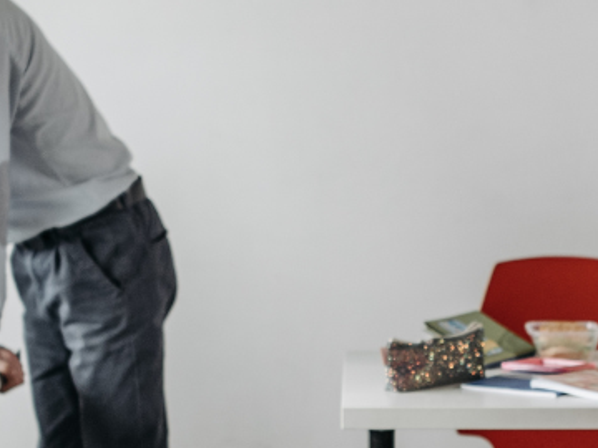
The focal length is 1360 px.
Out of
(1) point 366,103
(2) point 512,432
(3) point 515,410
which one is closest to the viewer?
(3) point 515,410

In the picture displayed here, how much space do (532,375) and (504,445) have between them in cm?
43

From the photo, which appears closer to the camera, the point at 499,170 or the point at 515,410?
the point at 515,410

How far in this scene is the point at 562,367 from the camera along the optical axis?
99.2 inches

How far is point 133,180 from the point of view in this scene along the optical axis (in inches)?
105

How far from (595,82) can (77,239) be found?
4.57ft

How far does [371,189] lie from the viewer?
11.1 ft

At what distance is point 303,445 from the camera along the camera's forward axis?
3.46m

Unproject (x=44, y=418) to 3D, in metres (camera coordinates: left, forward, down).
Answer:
(0.49, 2.75, 0.39)

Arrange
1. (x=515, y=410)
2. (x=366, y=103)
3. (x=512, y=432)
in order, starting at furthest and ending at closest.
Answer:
(x=366, y=103) > (x=512, y=432) > (x=515, y=410)

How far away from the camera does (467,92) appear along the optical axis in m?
3.35

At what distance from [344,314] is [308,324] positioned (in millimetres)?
95

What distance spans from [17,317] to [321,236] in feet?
2.62

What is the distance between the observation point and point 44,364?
106 inches

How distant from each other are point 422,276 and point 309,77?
22.2 inches

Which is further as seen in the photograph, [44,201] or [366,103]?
[366,103]

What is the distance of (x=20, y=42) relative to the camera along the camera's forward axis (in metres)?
2.53

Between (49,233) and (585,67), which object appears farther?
(585,67)

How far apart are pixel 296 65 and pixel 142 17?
0.38 meters

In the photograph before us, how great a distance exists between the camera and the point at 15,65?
254 cm

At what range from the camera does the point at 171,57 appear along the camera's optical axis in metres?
3.39

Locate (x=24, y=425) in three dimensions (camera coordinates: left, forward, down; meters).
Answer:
(0.67, 3.50, 0.51)

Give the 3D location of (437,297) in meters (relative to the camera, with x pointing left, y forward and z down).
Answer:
(-0.35, 3.40, 0.19)
